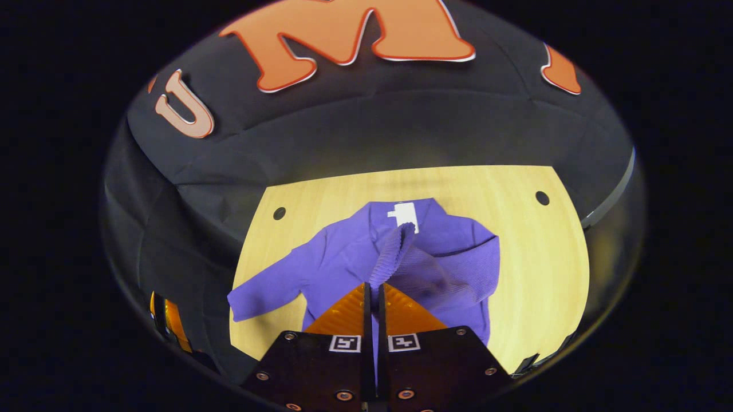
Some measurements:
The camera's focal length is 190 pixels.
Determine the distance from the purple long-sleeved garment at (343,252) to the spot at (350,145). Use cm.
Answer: Approximately 28.7 centimetres.
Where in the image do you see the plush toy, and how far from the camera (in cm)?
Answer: I can't see the plush toy here.
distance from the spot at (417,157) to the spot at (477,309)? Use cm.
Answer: Approximately 44.1 centimetres.
